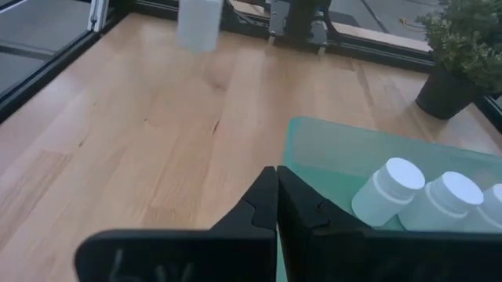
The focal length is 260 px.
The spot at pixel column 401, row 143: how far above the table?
5.9 cm

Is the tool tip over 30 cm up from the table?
no

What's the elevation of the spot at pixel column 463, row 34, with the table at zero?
13.7 cm

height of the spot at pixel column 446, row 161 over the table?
4.9 cm

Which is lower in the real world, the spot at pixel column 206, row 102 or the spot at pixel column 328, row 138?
the spot at pixel column 206, row 102

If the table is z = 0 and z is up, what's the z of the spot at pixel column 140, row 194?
0.0 cm

